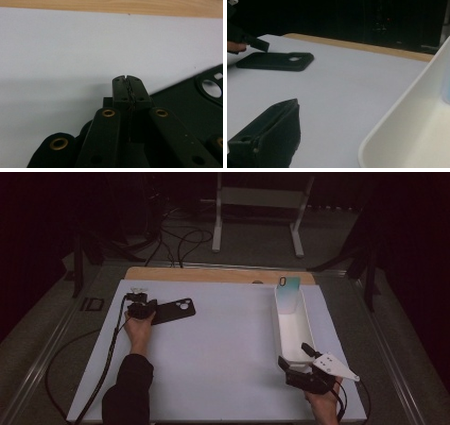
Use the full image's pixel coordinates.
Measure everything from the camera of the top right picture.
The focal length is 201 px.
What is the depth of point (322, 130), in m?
0.27
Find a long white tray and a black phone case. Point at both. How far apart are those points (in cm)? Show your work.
Long white tray: pixel (396, 114), depth ≈ 15.7 cm
Black phone case: pixel (277, 61), depth ≈ 44.3 cm
Gap across the image ≈ 23.4 cm
Depth gap = 44.3 - 15.7 = 28.6 cm
Total distance = √(gap across the image² + depth gap²) = √(23.4² + 28.6²) = 37.0 cm
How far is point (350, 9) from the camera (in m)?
1.46
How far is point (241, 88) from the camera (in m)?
0.37
